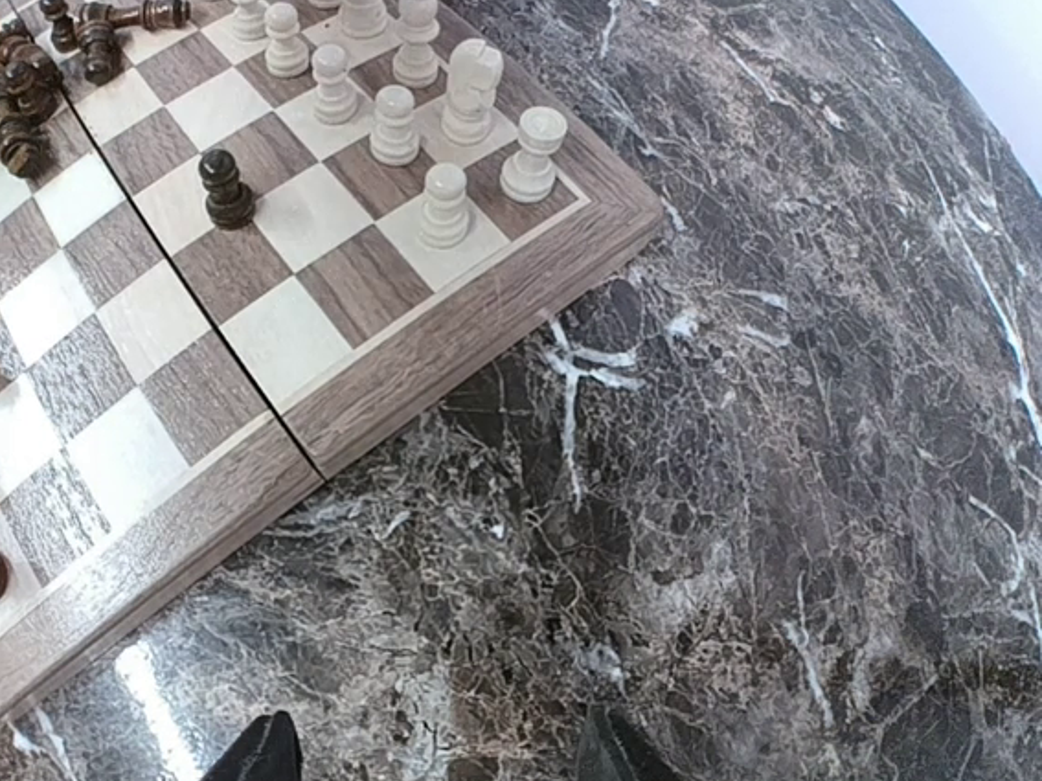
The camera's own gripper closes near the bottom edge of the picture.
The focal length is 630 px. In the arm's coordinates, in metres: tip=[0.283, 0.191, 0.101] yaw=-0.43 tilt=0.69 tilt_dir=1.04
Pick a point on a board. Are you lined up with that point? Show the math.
Board: at (418, 381)
Spot straight below the gripper: (414, 670)
Offset right in the picture ≈ 0.000 m
Offset up in the picture ≈ 0.084 m
Picture right, in the arm's axes = (cos(yaw), sin(yaw)) = (cos(-0.43), sin(-0.43)) = (0.909, -0.417)
Picture up, in the arm's axes = (-sin(yaw), cos(yaw)) = (0.417, 0.909)
Move = offset right × picture right + offset up × picture up = 0.000 × (0.909, -0.417) + 0.084 × (0.417, 0.909) = (0.035, 0.076) m
Target = tip + move = (0.283, 0.191) + (0.035, 0.076) = (0.318, 0.267) m
Length of the move = √(0.035² + 0.076²) = 0.084 m
Lined up (within 0.02 m)? 0.084 ≥ 0.02, so no
